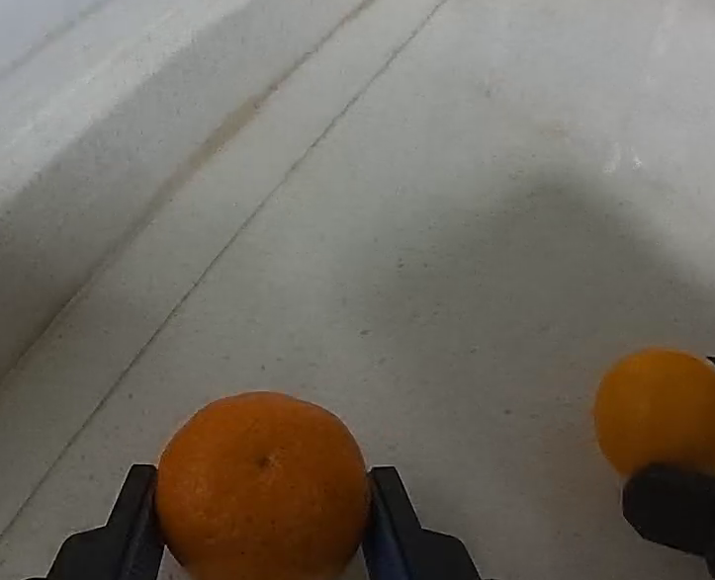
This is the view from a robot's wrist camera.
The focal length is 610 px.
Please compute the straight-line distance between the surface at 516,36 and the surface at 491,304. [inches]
5.9 in
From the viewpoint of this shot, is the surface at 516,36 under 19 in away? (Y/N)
Y
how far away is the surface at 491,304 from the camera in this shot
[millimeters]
164 mm
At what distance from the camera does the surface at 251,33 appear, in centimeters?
19.0 cm
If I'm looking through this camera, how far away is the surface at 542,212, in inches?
7.3 in
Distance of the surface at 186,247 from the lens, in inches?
6.6 in
